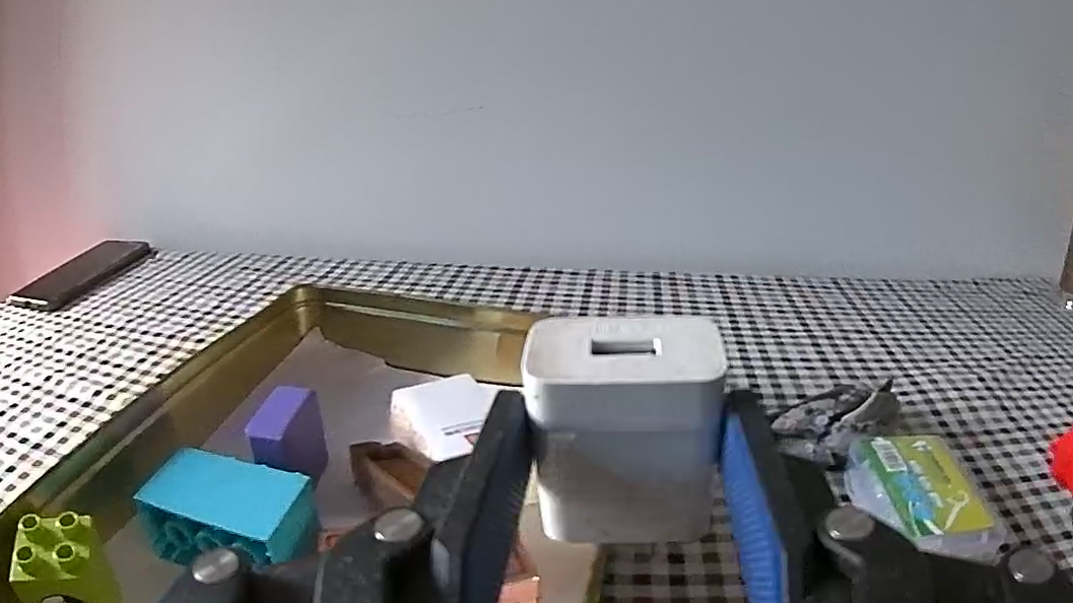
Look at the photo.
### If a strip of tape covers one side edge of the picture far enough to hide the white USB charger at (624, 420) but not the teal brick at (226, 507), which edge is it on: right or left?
right

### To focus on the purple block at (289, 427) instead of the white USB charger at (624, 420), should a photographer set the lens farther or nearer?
farther

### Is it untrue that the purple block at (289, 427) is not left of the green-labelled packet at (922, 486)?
yes

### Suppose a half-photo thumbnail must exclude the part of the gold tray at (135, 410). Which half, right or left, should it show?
right

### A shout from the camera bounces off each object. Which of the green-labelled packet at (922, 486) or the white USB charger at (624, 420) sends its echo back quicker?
the white USB charger

